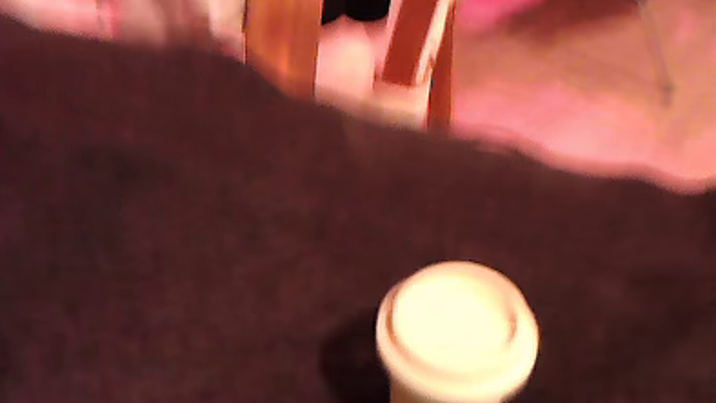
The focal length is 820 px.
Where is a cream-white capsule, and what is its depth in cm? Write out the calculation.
Position in the image: (455, 356)
Edge pixels: (388, 375), (539, 342)
Apparent size = √((539 - 388)² + (375 - 342)²) = 155 px
Physical size ≈ 3.4 cm
Distance = focal length · physical size / apparent size = 820 · 3.4 / 155 = 18.0 cm
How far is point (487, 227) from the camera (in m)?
0.256
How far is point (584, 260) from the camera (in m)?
0.252
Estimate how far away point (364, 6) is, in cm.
49.5
